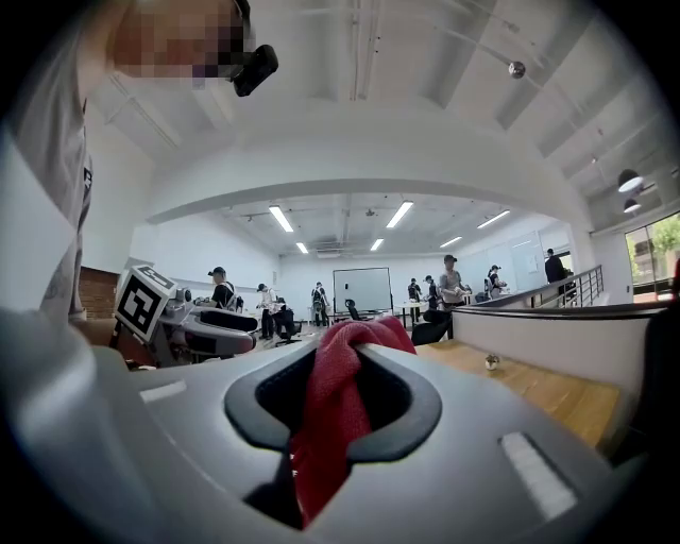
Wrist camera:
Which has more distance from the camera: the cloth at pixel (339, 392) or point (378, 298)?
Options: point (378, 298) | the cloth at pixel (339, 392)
point (378, 298)
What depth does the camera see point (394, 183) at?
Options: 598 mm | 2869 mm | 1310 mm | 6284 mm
1310 mm
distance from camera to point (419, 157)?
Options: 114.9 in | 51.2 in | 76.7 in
51.2 in
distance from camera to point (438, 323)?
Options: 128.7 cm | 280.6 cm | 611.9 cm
128.7 cm
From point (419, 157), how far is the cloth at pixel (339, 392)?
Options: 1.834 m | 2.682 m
1.834 m
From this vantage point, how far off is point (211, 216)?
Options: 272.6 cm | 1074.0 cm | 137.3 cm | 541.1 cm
272.6 cm
